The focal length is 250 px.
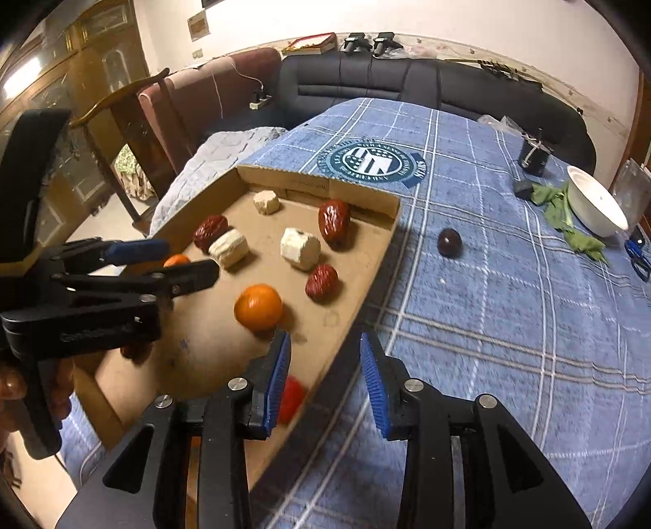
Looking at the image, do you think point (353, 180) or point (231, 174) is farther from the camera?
point (353, 180)

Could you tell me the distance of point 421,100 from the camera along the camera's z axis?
0.94 meters

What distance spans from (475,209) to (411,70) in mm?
1084

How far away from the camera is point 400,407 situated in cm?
6.9

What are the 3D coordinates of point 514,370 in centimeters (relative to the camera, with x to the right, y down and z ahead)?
(14.6, 8.0, 14.0)

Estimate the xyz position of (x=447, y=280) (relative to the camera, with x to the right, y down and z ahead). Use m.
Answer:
(0.104, 0.013, 0.197)

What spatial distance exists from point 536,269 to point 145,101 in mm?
1503

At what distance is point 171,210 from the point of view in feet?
2.01

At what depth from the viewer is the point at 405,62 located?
34.56 inches

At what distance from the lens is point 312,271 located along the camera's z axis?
20.9 cm

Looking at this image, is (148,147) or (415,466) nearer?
(415,466)

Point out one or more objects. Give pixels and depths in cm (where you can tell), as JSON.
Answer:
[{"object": "white bowl", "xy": [595, 207]}, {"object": "blue checked cloth", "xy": [489, 306], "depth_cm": 17.8}, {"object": "shallow cardboard tray", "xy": [368, 281]}, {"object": "dark fruit", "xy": [449, 242], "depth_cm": 20.5}, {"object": "small date", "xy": [322, 281], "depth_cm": 18.3}, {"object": "small black box", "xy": [534, 156]}]

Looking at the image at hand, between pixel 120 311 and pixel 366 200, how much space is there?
0.21 metres

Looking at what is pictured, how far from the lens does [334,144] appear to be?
1.197 feet

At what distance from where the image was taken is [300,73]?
1140mm

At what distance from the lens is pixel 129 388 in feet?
0.47

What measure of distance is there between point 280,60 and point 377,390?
1.88m

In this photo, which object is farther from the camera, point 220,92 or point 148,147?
point 220,92
